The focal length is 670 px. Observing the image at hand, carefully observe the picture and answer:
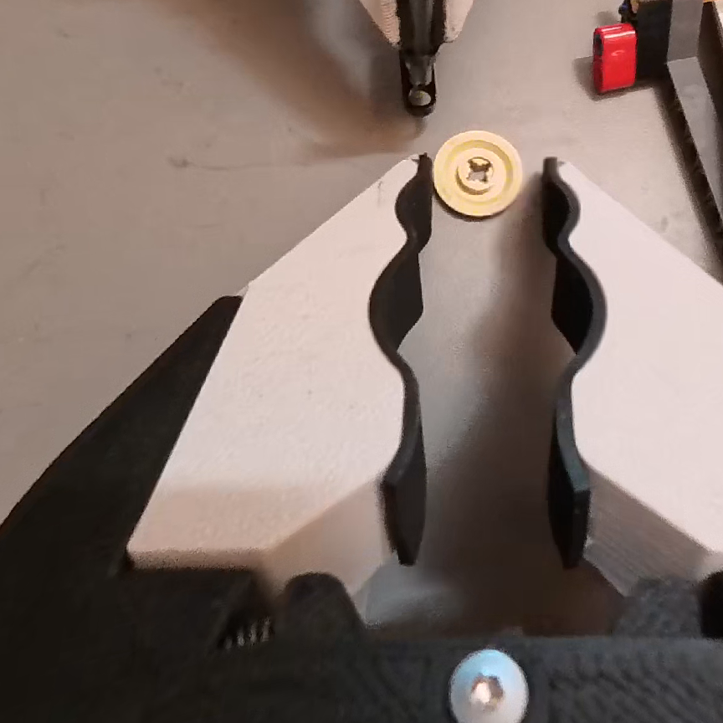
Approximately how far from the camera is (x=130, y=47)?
0.520ft

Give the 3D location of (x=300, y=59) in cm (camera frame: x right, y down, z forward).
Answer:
(-1.4, -7.2, 15.4)

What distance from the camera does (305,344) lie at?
9.0 centimetres

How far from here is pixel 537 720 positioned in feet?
0.174

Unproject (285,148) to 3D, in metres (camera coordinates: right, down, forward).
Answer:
(-0.017, -0.049, 0.153)

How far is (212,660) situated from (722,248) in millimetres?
132

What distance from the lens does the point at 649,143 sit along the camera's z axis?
0.474 feet

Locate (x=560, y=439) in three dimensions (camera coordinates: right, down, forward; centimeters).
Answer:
(2.2, 0.8, 7.5)

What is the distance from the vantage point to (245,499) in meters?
0.075

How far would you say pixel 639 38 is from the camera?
0.134 m

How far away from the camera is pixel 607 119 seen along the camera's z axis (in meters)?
0.146

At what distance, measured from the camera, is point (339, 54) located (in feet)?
0.504

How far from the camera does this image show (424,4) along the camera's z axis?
0.355 ft
